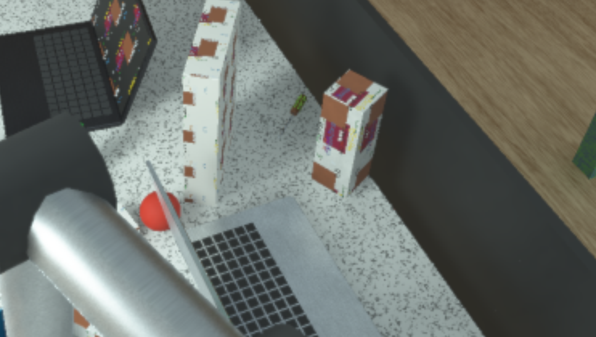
Camera-to-box at (209, 100) range (cm)? Digits only.
Answer: 124
What's the depth of the laptop at (79, 60) in this frame (cm)? Digits only.
Answer: 162
Estimate the real-world distance between the box at (209, 100) and the laptop at (79, 60). (in cm) Digits only.
Answer: 50
i need the depth for the spot at pixel (108, 45)
(in cm) Digits only.
Answer: 160
In this picture, how far from the camera is the spot at pixel (363, 161) (cm)? Digits only.
Answer: 144
Which is closer to the camera if you compare the spot at pixel (142, 215) and the spot at pixel (114, 223)?
Answer: spot at pixel (114, 223)
Depth to the spot at pixel (452, 175), please. (in cm) Digits only.
Answer: 137
